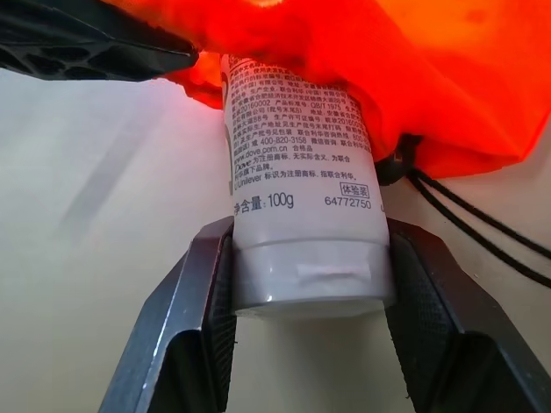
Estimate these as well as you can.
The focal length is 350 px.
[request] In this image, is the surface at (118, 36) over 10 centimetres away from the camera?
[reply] Nope.
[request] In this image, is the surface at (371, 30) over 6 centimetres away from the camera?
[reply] Yep.
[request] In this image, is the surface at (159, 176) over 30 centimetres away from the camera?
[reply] Nope.
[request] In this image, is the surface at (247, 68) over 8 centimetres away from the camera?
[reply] Yep.
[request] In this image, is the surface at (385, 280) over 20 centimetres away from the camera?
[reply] Nope.
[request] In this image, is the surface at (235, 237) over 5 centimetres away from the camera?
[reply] Yep.
